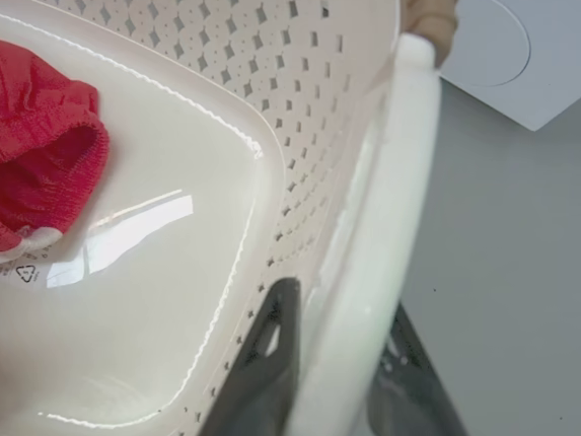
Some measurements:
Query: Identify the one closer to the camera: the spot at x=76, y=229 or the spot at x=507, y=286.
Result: the spot at x=76, y=229
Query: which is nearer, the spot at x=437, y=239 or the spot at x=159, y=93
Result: the spot at x=159, y=93
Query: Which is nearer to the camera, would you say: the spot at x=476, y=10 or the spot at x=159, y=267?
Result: the spot at x=159, y=267
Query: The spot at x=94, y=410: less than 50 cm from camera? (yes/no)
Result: yes
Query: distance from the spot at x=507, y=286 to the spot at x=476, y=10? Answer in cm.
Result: about 25.1 cm
